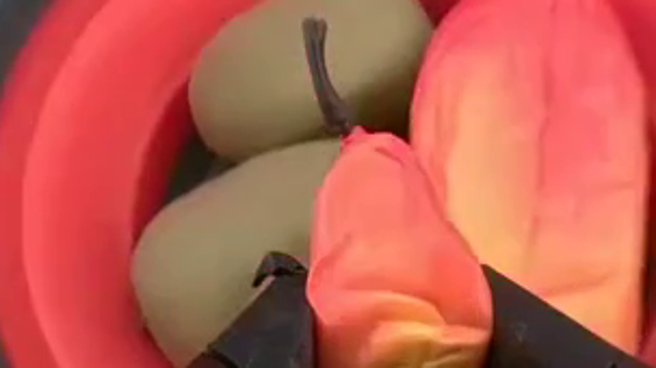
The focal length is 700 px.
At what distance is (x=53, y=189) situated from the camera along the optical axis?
163 millimetres

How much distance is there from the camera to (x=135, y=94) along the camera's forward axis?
182mm

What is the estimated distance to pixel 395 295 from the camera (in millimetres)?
90

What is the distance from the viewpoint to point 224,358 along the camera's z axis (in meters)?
0.075

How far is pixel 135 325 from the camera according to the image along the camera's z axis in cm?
15.2

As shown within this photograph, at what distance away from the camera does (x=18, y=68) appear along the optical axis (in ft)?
0.527

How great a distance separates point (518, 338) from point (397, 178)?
0.029m

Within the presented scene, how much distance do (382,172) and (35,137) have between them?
3.95 inches

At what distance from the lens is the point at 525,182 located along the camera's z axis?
0.137 m

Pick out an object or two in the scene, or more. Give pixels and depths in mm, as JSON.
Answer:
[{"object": "red bowl", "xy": [63, 141], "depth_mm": 169}]

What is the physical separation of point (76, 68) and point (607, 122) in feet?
0.407

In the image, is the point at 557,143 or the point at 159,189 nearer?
the point at 557,143

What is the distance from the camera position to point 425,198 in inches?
3.85

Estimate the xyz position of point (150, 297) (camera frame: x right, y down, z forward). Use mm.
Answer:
(-37, 24, 148)

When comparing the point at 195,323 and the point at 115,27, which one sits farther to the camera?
the point at 115,27

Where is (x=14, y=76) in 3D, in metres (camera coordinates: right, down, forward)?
(-0.072, -0.025, 0.159)

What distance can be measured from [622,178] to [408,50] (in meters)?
0.061

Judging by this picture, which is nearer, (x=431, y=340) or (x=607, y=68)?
(x=431, y=340)
